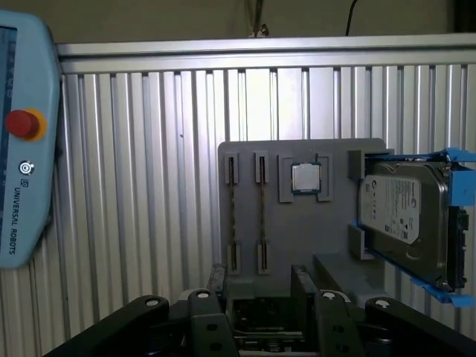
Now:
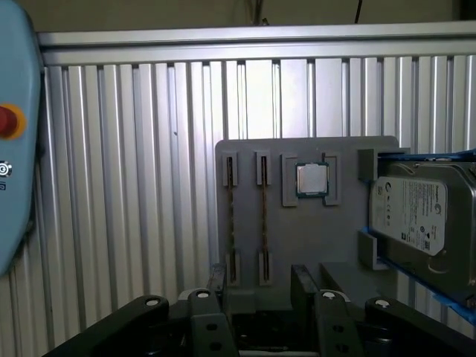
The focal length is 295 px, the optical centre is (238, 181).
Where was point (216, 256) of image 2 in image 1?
[219, 248]
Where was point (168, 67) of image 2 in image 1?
[175, 75]
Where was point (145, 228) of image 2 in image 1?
[153, 222]
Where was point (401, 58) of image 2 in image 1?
[388, 67]
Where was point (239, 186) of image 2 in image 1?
[240, 183]
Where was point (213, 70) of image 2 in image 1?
[216, 78]
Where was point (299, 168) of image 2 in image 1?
[294, 167]
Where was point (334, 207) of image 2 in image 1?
[326, 202]
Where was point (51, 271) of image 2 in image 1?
[67, 262]
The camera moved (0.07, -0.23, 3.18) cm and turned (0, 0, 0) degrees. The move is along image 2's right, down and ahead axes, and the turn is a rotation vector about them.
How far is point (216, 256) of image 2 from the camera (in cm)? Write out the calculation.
Match in image 1: (219, 248)
Lens distortion: small
With the camera's turn undone = (219, 248) rotated by (0, 0, 0) degrees = (219, 248)
Shift in y = 248 − 256 = -8 px, too small to triangulate
Depth by eye ≈ 34.4 cm
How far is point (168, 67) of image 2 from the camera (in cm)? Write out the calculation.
Match in image 1: (175, 75)
Lens distortion: small
With the camera's turn undone = (175, 75) rotated by (0, 0, 0) degrees = (175, 75)
Shift in y = 75 − 67 = 8 px, too small to triangulate
Depth by eye ≈ 33.0 cm
